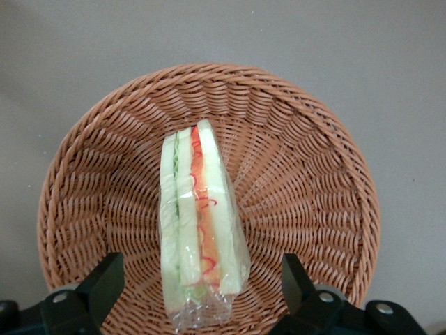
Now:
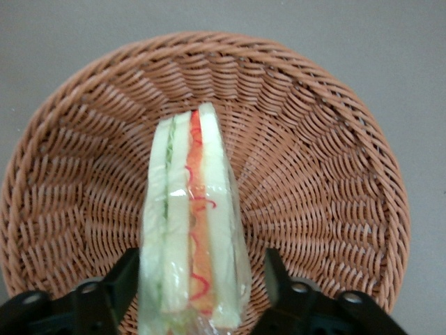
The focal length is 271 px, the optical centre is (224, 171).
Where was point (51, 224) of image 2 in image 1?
[79, 230]
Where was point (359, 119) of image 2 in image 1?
[329, 125]
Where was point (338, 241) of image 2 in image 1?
[324, 228]
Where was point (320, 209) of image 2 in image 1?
[307, 202]
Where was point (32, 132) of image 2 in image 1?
[62, 154]
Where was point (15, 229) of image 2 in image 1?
[52, 235]
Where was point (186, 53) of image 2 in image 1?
[184, 81]
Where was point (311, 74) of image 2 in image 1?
[288, 91]
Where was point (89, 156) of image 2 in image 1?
[107, 171]
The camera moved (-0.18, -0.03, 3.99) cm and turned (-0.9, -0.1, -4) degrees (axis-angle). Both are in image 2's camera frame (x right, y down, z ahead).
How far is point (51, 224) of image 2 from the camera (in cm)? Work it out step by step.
Match in image 1: (79, 230)
Lens distortion: small
With the camera's turn undone = (79, 230) rotated by (0.9, 0.1, 4) degrees = (76, 215)
Parallax in x = 76 - 51 = 25 px
Pixels from centre = 76 - 224 = -148 px
Depth = (focal length * move right - pixels from centre * move ahead) / parallax = (271 * (-0.18) - (-148) * 3.99) / 25 = (-48.78 - (-590.52)) / 25 = 541.74 / 25 = 21.7 cm
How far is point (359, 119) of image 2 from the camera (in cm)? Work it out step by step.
Match in image 1: (329, 125)
Lens distortion: small
With the camera's turn undone = (329, 125) rotated by (0.9, 0.1, 4) degrees = (333, 128)
Parallax in x = 333 - 359 = -26 px
Pixels from centre = 333 - 224 = 109 px
Depth = (focal length * move right - pixels from centre * move ahead) / parallax = (271 * (-0.18) - 109 * 3.99) / (-26) = (-48.78 - 434.91) / (-26) = -483.69 / (-26) = 18.6 cm
